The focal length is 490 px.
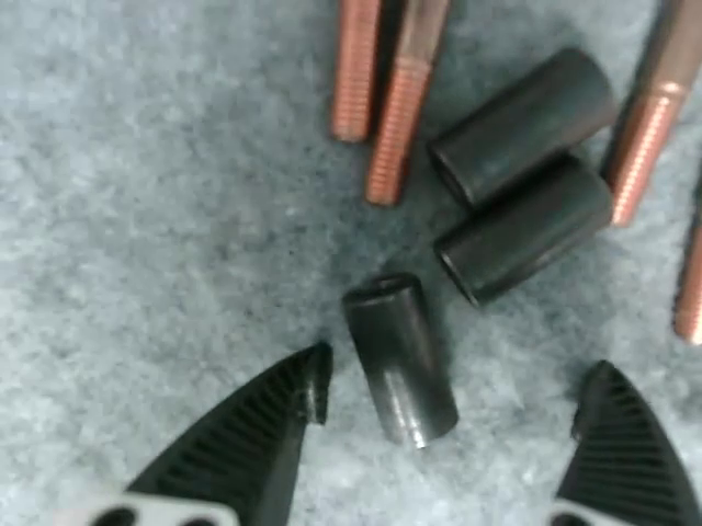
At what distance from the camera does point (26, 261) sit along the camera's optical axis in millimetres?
106

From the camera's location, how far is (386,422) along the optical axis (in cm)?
10.6

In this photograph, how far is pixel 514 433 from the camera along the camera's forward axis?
4.76 inches

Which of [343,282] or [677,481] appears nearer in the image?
[677,481]

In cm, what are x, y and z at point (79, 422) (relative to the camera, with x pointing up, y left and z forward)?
(-3.7, 6.6, 11.6)

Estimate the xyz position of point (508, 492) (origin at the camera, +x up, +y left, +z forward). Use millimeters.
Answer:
(-58, -36, 125)

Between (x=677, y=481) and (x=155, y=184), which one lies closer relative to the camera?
(x=677, y=481)

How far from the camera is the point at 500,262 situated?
0.097 metres

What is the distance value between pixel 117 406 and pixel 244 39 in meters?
0.086

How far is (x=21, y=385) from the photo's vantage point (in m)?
0.113

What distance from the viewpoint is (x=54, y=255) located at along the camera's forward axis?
0.106 m

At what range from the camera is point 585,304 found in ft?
0.371

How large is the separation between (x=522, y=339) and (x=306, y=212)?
0.058m

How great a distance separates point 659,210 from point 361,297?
68mm

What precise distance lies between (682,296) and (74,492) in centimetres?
15.1

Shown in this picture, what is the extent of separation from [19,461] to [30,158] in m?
0.073

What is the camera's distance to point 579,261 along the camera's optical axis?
110mm

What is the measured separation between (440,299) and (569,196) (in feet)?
0.115

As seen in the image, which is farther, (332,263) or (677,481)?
(332,263)

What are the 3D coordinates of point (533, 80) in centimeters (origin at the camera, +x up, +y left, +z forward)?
(3.4, -3.1, 9.1)

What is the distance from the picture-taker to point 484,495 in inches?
4.93
